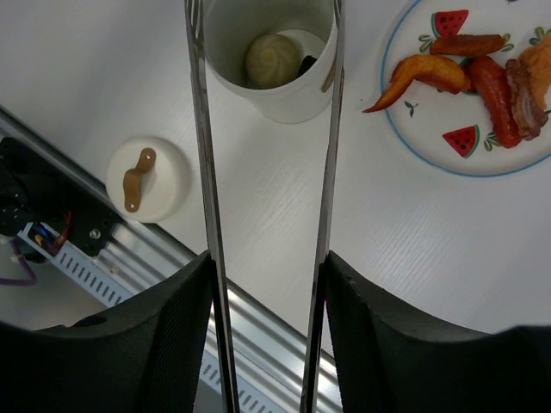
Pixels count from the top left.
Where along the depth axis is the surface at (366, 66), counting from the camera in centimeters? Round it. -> 37
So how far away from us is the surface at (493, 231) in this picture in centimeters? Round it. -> 37
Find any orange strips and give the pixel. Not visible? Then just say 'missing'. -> (430, 73)
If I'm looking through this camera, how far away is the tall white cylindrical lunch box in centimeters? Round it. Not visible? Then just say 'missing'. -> 26
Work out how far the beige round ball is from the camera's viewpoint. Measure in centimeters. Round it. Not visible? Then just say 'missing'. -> 34
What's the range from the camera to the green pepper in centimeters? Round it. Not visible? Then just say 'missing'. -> missing
